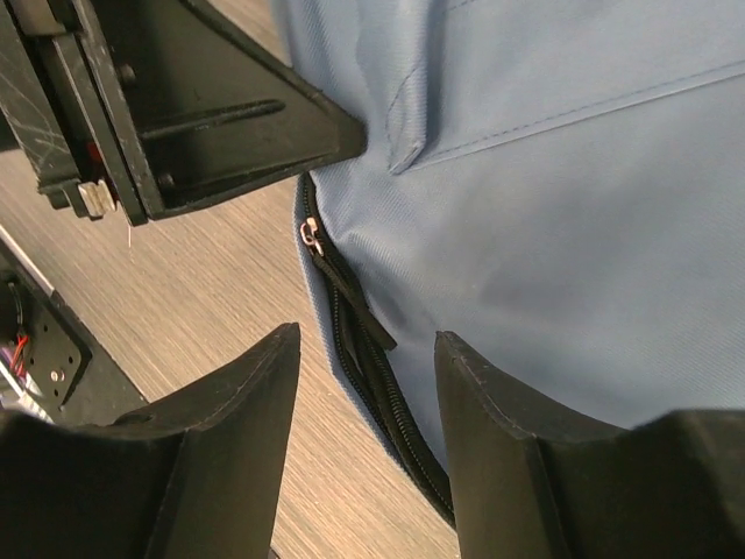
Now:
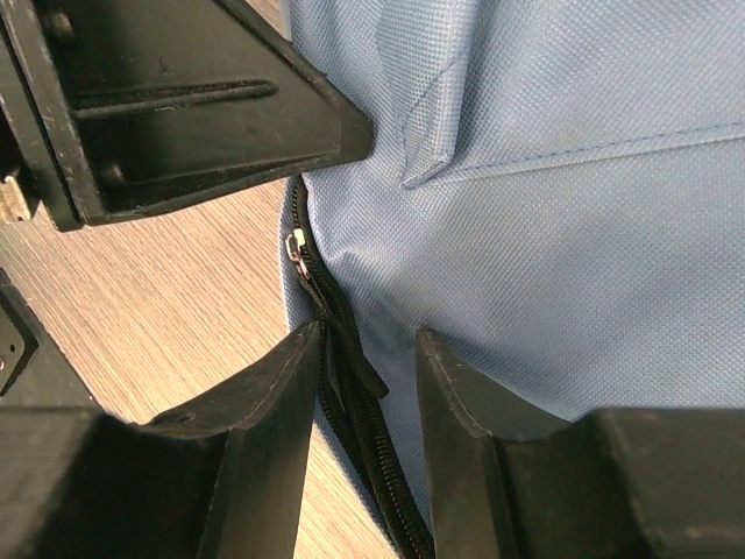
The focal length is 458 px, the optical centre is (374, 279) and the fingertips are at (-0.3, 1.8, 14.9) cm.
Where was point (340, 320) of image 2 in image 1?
[351, 290]
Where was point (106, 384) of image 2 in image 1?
[154, 384]
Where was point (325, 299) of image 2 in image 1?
[339, 273]
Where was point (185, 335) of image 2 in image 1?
[220, 332]
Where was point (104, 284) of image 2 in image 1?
[146, 295]
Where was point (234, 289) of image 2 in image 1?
[260, 286]
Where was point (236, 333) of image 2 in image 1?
[265, 325]
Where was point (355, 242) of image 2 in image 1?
[357, 224]
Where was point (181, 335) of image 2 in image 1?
[216, 333]
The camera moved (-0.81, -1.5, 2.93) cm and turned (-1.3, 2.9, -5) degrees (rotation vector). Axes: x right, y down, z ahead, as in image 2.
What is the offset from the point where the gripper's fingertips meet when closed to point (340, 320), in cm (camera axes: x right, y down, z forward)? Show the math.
In image 1: (351, 290)
Lens distortion: small
Corrected for the turn = (351, 290) rotated by (1.3, -2.9, 5) degrees = (327, 277)
Parallax in y = 277 - 320 = -43 px
Pixels from centre = 277 - 279 = -2 px
Depth = (focal length * move down - pixels from centre * move ahead) / parallax = (458 * (-1.5) - (-2) * 2.93) / (-43) = (-687 - (-5.86)) / (-43) = -681.14 / (-43) = 15.8 cm
Right of the camera = (x - centre x) * depth / focal length = (340 - 374) * 15.8 / 458 = -1.2 cm
Down from the camera = (y - centre y) * depth / focal length = (320 - 279) * 15.8 / 458 = 1.4 cm
From the fingertips = (right, down, depth) - fingertips = (-1.2, 1.4, 15.8) - (-0.3, 1.8, 14.9) = (-0.9, -0.4, 0.9) cm
Would closing now pinch that exact spot? maybe
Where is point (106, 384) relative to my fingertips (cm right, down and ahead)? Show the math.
In image 1: (154, 384)
Lens distortion: small
Corrected for the turn = (154, 384) rotated by (1.3, -2.9, 5) degrees = (118, 355)
Parallax in y = 355 - 384 = -29 px
Pixels from centre = 355 - 279 = 76 px
Depth = (focal length * move down - pixels from centre * move ahead) / parallax = (458 * (-1.5) - 76 * 2.93) / (-29) = (-687 - 222.68) / (-29) = -909.68 / (-29) = 31.4 cm
Right of the camera ≈ -18.6 cm
Down from the camera ≈ 7.3 cm
From the fingertips = (right, down, depth) - fingertips = (-18.6, 7.3, 31.4) - (-0.3, 1.8, 14.9) = (-18.3, 5.5, 16.5) cm
Would closing now pinch that exact spot? no
